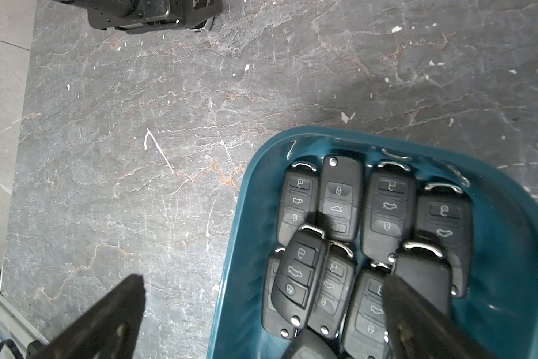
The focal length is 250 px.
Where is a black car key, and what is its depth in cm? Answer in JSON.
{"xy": [327, 313], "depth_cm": 19.2}
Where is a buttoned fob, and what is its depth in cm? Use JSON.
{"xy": [300, 185], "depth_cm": 20.5}
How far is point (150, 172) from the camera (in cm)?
30.9
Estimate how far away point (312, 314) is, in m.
0.199
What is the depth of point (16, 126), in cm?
50.9
